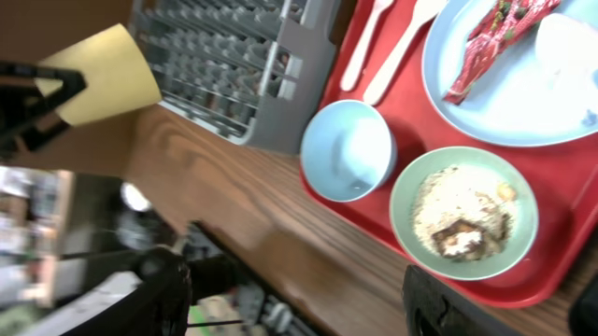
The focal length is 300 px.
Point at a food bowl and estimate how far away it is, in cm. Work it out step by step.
Location: (348, 145)
Endpoints: (319, 112), (371, 189)
Span in pixels = √((371 - 319)² + (189 - 112)²) = 93 px
Physical span ≈ 11.4 cm
Depth = focal length · physical span / span in pixels = 300 · 11.4 / 93 = 36.8 cm
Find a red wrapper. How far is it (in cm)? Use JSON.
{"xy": [497, 34], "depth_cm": 29.0}
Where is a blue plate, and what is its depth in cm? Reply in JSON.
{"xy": [514, 113], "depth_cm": 28.4}
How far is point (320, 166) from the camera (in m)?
0.40
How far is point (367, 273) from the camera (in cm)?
37.2
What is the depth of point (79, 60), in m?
0.25
